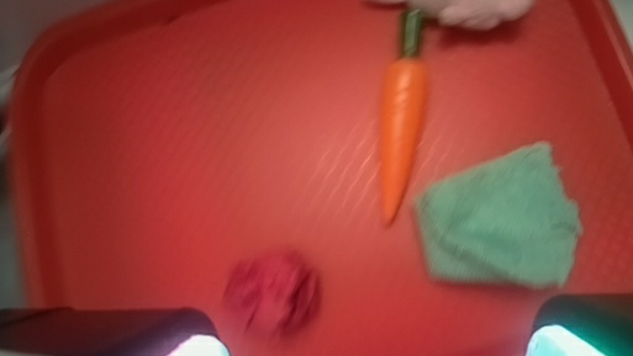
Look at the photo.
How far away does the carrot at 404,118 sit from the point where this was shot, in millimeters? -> Roughly 243 mm from the viewpoint.
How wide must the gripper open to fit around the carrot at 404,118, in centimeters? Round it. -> Around 3 cm across.
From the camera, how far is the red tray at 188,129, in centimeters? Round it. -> 27 cm, roughly.
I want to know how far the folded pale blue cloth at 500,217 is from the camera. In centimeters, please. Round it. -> Looks like 23 cm.
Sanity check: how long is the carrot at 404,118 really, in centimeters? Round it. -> I make the carrot at 404,118 about 13 cm.
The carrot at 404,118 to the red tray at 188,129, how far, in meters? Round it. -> Somewhere around 0.14 m.
